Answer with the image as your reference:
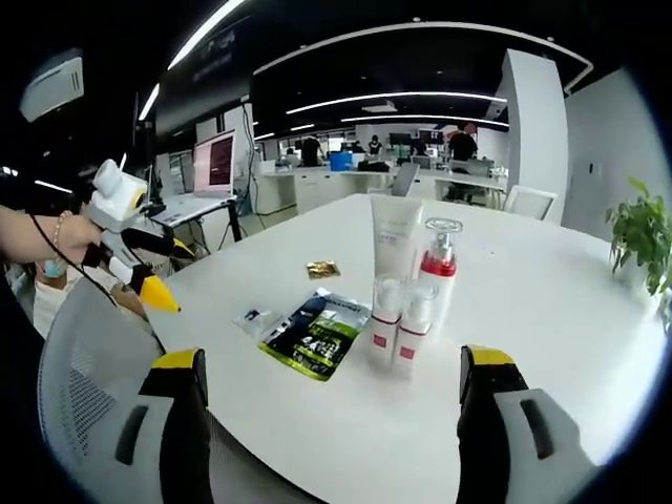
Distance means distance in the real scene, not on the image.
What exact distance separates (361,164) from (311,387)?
2.87 meters

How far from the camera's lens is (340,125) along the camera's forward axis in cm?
525.3

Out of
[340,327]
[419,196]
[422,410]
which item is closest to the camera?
[422,410]

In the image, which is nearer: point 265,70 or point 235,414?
point 235,414

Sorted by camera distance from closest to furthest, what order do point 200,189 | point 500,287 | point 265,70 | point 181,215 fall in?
1. point 500,287
2. point 181,215
3. point 200,189
4. point 265,70

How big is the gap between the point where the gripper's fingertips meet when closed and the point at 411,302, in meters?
0.08

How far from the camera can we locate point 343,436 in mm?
164

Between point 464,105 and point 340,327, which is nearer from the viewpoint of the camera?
point 340,327

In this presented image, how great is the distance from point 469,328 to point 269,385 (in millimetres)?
290

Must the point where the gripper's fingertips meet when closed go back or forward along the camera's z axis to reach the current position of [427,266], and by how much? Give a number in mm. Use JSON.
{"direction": "forward", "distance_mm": 82}

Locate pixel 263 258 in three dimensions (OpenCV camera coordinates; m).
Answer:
(-0.179, 0.015, 0.551)

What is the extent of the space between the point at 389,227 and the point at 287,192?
3.94 m

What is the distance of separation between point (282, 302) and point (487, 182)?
2.83 meters

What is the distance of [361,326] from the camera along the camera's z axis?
308mm

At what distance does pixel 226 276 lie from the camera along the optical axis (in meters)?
0.47

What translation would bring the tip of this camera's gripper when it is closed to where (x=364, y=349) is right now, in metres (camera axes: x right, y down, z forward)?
(0.030, 0.069, 0.141)

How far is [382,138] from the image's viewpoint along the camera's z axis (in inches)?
212.63

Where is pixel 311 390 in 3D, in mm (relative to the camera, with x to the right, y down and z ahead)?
(-25, 157, 219)

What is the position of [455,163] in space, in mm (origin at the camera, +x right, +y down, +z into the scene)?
(2055, -1510, 3114)

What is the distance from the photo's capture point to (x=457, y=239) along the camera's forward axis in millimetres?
574

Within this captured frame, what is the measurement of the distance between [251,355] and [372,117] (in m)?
6.34

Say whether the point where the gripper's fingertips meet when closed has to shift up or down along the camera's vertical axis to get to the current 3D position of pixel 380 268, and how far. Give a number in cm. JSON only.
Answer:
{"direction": "up", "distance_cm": 3.8}

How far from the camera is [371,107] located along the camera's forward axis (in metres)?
4.77

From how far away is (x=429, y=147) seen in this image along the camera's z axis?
14.208 feet

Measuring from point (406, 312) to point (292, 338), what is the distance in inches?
6.93

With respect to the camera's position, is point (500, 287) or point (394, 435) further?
point (500, 287)

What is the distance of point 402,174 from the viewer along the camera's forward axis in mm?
2141
